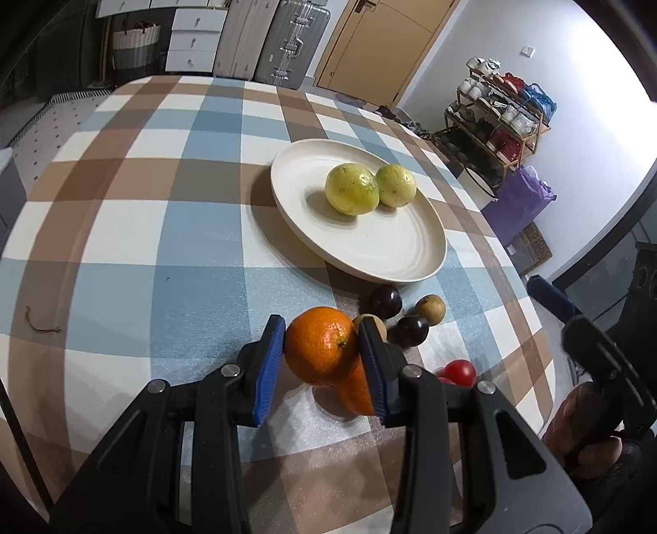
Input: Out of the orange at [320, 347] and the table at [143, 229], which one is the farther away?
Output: The table.
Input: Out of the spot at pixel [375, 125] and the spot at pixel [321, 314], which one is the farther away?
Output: The spot at pixel [375, 125].
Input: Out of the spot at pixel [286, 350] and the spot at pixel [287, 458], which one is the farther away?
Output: The spot at pixel [287, 458].
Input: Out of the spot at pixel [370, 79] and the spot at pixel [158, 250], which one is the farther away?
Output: The spot at pixel [370, 79].
